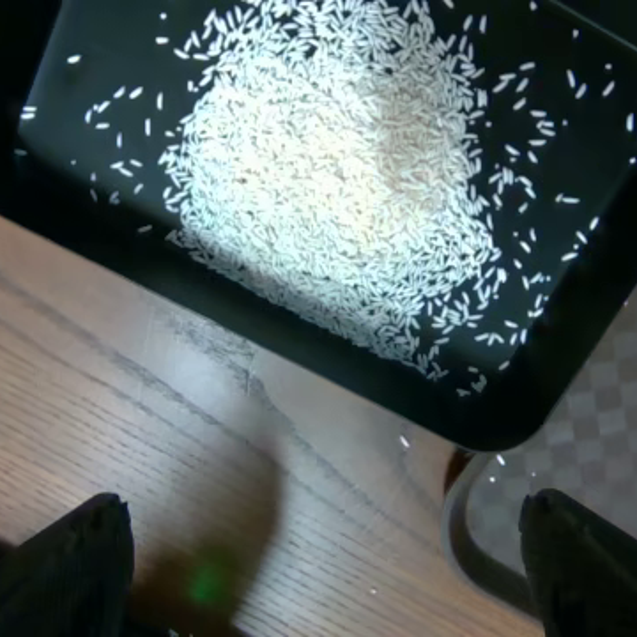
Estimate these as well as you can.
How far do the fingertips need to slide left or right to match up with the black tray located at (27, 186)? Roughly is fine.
5 in left
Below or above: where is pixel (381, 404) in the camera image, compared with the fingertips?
above
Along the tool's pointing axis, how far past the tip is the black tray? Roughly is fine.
7 in
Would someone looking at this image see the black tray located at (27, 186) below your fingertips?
no
